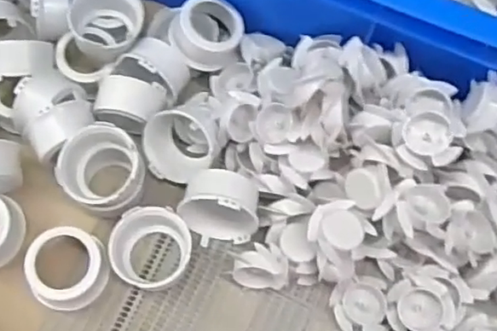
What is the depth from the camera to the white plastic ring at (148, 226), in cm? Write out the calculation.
Opposite edges: (107, 248), (192, 248)
Physical size across the view ≈ 5.7 cm
Size in pixels = 192 - 107 = 85 px
Focal length ≈ 570 px
Depth = focal length × physical size / size in pixels = 570 × 5.7 / 85 = 38.2 cm
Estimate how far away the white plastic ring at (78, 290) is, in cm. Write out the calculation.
Opposite edges: (23, 268), (109, 268)
Physical size across the view ≈ 5.7 cm
Size in pixels = 109 - 23 = 86 px
Depth = focal length × physical size / size in pixels = 570 × 5.7 / 86 = 37.8 cm
